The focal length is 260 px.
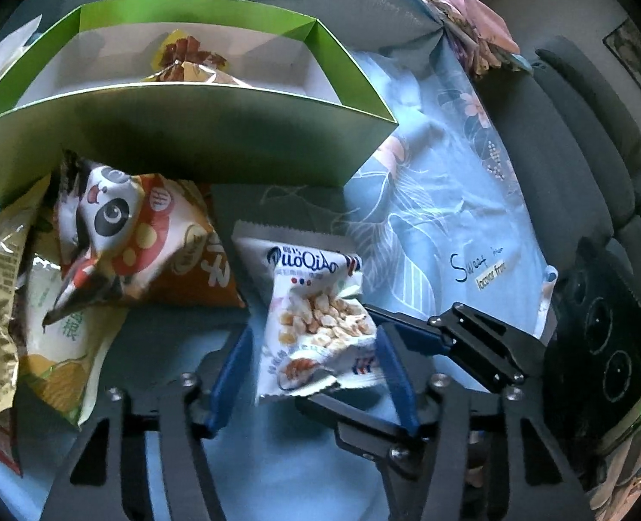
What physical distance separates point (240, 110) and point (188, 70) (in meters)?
0.095

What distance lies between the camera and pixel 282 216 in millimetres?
163

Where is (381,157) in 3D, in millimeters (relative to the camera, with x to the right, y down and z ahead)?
(55, -93, 222)

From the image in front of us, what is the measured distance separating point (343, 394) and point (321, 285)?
0.063m

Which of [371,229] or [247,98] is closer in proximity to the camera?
[247,98]

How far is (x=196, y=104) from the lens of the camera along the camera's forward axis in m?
0.092

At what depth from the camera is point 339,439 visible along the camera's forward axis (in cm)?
8.5

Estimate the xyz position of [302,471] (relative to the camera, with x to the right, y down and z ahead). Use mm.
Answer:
(-9, 106, 101)

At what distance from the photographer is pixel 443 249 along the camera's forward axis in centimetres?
22.7

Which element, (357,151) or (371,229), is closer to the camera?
(357,151)

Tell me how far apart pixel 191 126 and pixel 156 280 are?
73mm

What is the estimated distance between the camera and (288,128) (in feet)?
0.412

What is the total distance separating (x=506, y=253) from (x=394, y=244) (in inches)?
10.12

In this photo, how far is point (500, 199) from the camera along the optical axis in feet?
1.468

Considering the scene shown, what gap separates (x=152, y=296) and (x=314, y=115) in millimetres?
116

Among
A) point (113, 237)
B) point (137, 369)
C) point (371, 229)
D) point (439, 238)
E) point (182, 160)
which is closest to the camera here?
point (113, 237)

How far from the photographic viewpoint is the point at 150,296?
94mm

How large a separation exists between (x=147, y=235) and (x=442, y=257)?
223mm

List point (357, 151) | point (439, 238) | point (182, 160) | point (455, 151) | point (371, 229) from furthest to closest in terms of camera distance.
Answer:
point (455, 151)
point (439, 238)
point (371, 229)
point (357, 151)
point (182, 160)

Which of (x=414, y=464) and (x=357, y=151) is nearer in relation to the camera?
(x=414, y=464)

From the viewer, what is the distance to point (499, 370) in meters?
0.105

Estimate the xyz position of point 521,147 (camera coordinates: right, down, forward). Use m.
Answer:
(0.590, -0.331, 0.549)

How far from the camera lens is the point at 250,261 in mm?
117
